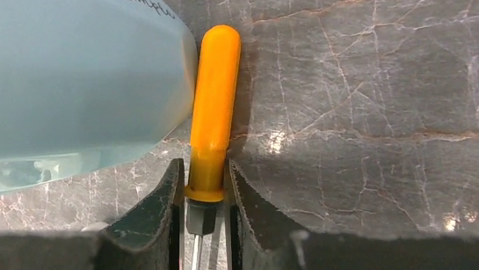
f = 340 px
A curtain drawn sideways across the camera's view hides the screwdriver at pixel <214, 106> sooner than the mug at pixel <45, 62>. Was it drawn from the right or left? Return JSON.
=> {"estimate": "right"}
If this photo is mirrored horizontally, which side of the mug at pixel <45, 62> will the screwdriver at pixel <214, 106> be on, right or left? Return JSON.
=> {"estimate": "left"}
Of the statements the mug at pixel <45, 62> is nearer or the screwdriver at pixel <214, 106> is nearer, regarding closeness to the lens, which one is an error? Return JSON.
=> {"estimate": "the screwdriver is nearer"}
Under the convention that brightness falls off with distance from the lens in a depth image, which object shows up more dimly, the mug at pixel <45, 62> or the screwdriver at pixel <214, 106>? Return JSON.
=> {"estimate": "the screwdriver"}
